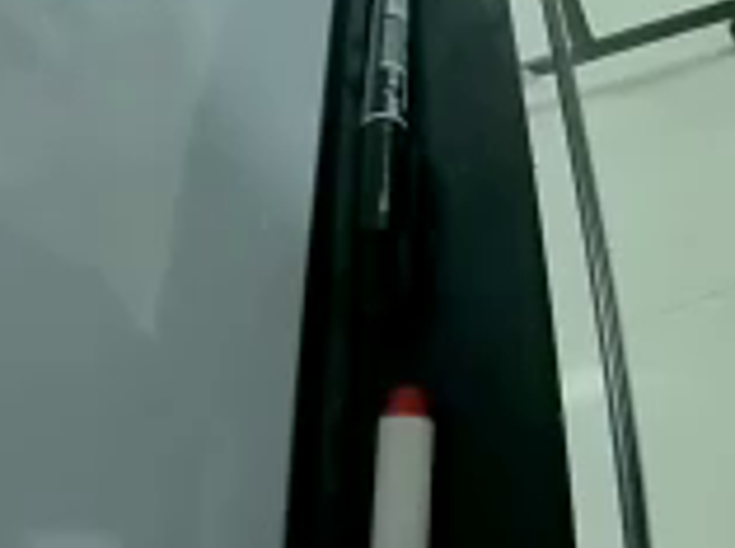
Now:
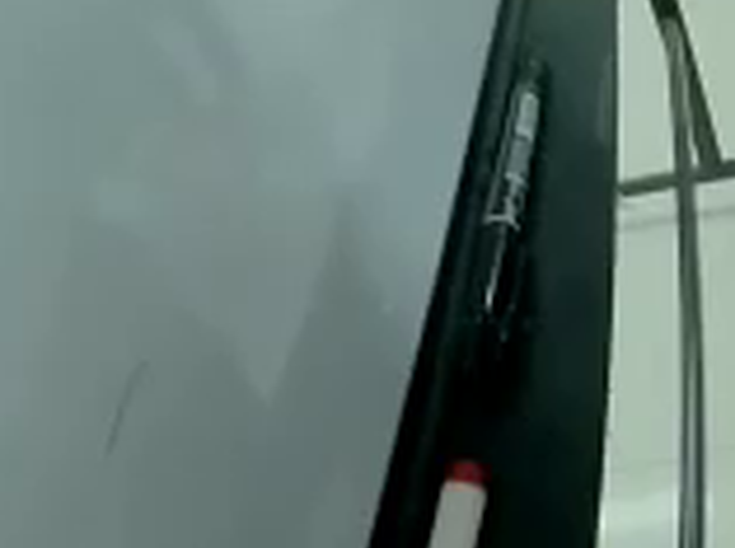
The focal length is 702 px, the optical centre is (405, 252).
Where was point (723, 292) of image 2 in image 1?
[610, 168]
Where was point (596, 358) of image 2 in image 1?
[522, 256]
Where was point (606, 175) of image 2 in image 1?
[503, 54]
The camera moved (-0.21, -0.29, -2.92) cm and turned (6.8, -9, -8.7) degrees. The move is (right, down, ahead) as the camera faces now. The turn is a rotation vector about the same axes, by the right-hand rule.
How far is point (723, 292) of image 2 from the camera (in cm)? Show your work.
Match in image 1: (610, 168)
Lens distortion: too large to triangulate
Estimated depth ~ 110.3 cm
